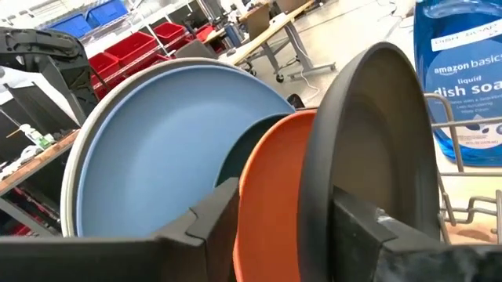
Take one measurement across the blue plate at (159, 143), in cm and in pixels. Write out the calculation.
Physical span: about 20.2 cm
Opposite edges: (76, 226), (234, 69)
Span in pixels = sqrt((234 - 76)^2 + (226 - 69)^2) = 223 px
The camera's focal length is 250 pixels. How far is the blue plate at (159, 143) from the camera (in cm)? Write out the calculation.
Distance from the camera = focal length * physical span / span in pixels = 250 * 20.2 / 223 = 22.6 cm
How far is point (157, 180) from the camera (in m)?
0.220
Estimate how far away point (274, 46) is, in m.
3.376
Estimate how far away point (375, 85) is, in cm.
15.3
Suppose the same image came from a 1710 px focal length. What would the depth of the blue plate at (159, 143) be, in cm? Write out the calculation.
Distance from the camera = focal length * physical span / span in pixels = 1710 * 20.2 / 223 = 154.9 cm
